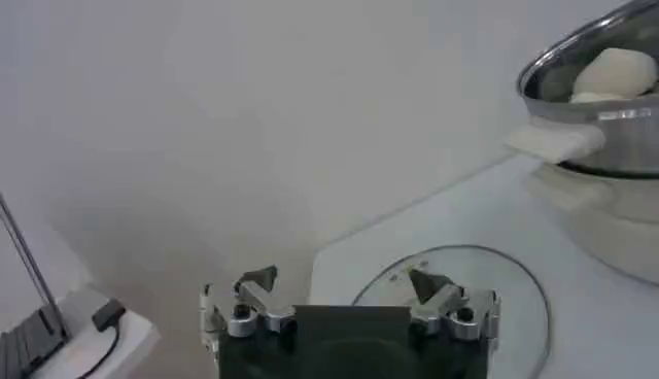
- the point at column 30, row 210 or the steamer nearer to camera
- The steamer.
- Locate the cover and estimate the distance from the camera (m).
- column 514, row 298, 0.427 m
